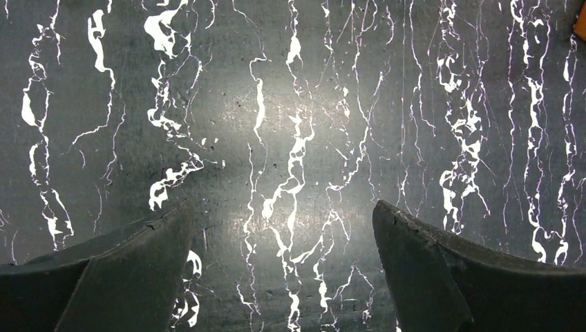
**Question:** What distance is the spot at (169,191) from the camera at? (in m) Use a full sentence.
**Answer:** The camera is separated from the spot at (169,191) by 0.283 m.

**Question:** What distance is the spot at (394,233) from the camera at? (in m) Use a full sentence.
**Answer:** The camera is separated from the spot at (394,233) by 0.118 m.

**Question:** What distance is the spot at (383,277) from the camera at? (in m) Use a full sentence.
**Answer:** The camera is separated from the spot at (383,277) by 0.346 m.

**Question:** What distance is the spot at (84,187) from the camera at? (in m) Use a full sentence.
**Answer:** The camera is separated from the spot at (84,187) by 0.265 m.

